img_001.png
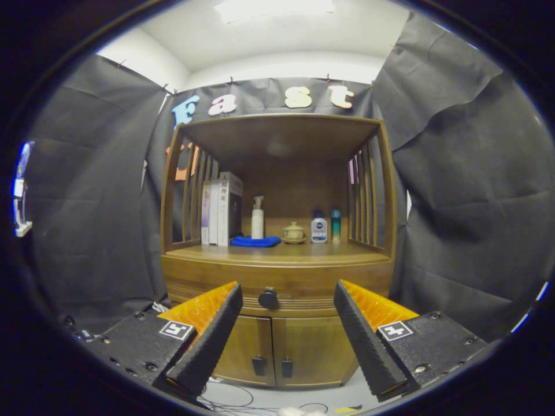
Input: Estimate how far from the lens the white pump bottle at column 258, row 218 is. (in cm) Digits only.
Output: 70.0
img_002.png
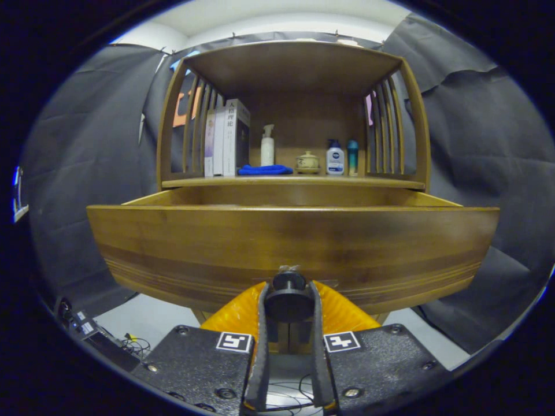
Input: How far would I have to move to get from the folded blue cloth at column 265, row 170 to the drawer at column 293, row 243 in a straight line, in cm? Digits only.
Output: 41.3
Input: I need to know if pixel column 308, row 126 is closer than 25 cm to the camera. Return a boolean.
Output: false
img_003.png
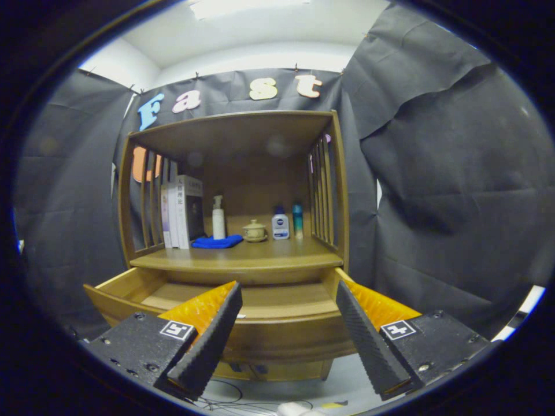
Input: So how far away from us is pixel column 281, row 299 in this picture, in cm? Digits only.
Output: 39.3
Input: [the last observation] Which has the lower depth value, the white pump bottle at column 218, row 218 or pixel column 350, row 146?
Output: white pump bottle at column 218, row 218
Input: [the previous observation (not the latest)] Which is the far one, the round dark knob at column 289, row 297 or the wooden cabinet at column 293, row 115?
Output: wooden cabinet
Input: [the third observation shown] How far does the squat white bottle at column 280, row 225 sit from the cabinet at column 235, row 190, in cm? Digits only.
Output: 23.4
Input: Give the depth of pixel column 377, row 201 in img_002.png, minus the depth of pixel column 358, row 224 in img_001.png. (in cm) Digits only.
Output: -25.0
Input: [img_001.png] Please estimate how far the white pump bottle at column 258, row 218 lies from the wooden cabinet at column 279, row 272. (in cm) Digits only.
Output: 36.2
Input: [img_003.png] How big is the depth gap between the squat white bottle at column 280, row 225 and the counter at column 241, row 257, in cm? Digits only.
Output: 23.3
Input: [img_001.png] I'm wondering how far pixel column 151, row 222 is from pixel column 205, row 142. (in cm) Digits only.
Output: 85.8
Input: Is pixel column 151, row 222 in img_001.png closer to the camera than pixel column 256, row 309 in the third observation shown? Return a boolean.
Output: false
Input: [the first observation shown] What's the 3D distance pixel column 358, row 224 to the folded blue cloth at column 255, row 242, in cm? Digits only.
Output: 35.6
